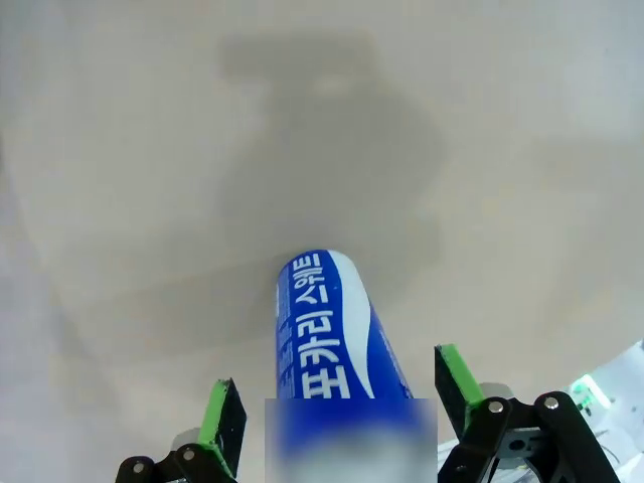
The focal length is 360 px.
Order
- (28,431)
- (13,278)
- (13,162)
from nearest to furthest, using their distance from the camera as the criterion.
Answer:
(13,162) → (13,278) → (28,431)

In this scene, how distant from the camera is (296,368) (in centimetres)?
13.1

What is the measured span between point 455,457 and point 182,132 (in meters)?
0.17

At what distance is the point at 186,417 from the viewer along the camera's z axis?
244 millimetres

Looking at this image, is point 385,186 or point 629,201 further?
point 629,201

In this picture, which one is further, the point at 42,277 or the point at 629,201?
the point at 629,201

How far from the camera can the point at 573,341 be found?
0.978ft

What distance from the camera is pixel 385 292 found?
0.23m

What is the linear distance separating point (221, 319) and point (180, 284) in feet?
0.11

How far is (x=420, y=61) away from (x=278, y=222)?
0.12 meters

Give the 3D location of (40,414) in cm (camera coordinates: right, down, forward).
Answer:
(-23.4, 14.0, 22.4)

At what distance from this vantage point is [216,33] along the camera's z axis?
0.488ft

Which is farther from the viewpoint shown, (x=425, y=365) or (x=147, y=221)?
(x=425, y=365)

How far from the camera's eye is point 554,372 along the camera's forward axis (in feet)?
1.03

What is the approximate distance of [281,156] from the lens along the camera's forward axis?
180 mm

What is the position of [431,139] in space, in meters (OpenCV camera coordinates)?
(0.064, -0.061, 0.189)

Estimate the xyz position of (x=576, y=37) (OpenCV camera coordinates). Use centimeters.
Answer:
(17.8, -14.5, 17.3)

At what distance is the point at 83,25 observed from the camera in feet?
0.43

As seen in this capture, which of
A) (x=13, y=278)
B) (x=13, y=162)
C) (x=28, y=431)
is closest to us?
(x=13, y=162)

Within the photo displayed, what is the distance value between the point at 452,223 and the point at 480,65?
9.7 centimetres

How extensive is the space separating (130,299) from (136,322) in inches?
0.67

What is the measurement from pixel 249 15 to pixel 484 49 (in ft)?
0.43

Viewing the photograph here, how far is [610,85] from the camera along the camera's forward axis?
0.19 meters
